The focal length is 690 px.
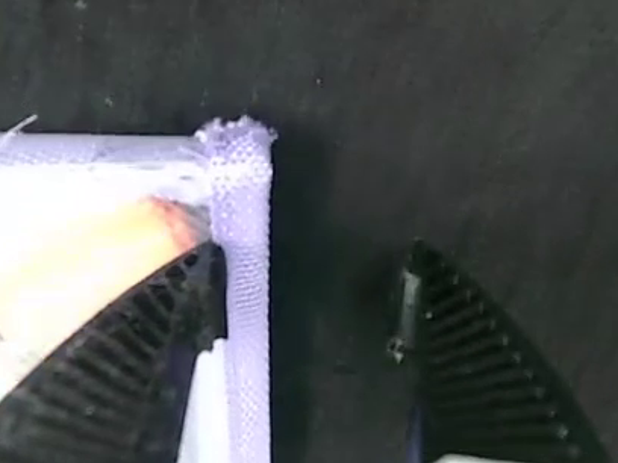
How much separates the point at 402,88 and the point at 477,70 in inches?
0.55

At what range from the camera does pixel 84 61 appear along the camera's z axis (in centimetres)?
13.1

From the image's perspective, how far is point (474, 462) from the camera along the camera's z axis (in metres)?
0.084

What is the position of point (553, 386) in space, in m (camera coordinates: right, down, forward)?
(0.033, 0.021, 0.097)

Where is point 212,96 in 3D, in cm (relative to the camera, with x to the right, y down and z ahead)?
(-1.9, -2.6, 13.2)

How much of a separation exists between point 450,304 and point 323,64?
0.162 feet

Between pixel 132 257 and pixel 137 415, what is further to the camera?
pixel 132 257

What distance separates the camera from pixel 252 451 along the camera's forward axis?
168 millimetres

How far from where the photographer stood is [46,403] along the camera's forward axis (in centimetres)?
9.3

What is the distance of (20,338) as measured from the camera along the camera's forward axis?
0.515 ft

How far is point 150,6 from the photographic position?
0.124 metres

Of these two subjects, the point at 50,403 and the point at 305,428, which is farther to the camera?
the point at 305,428

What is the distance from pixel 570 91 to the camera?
0.129m

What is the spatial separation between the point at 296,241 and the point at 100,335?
0.054m

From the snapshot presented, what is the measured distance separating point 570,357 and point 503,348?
0.067 m

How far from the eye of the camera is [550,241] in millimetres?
148

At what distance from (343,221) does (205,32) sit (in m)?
0.049

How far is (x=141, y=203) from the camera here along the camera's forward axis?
0.467 ft

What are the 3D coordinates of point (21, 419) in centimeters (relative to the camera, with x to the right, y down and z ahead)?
(-3.7, 2.4, 9.0)

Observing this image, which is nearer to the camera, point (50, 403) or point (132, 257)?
point (50, 403)

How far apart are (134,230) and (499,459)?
0.088 metres
